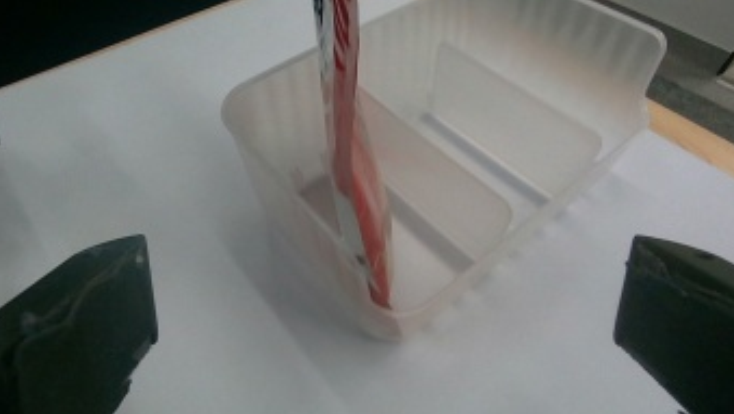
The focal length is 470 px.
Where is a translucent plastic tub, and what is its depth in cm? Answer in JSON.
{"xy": [546, 79], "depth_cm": 33.3}
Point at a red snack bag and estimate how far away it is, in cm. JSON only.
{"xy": [362, 207], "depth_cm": 16.2}
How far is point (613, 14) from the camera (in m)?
0.281
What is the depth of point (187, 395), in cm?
24.4
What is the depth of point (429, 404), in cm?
23.7
